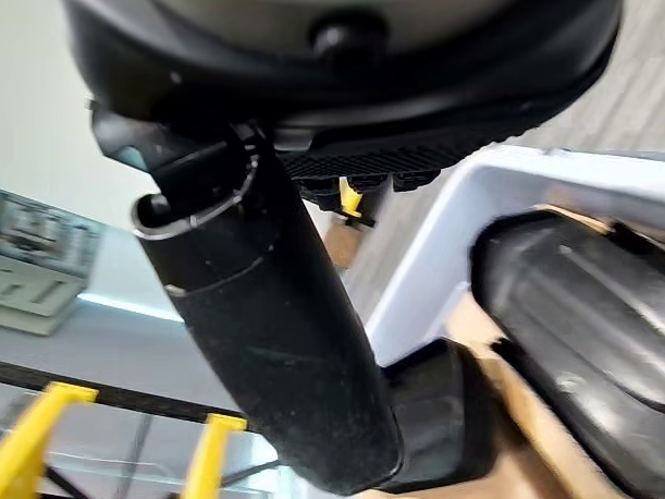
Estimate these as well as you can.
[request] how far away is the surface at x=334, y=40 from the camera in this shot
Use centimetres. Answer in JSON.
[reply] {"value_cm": 5}
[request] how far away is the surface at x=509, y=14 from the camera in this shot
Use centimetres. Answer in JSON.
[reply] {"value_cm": 5}
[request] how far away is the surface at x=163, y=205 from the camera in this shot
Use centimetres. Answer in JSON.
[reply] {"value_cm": 7}
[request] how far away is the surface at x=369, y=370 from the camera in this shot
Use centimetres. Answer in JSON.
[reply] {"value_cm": 9}
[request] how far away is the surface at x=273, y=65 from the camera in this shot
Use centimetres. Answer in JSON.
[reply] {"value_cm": 5}
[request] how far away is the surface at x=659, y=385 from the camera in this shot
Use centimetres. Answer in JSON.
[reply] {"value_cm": 20}
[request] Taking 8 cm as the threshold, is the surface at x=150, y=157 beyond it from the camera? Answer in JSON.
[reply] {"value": false}
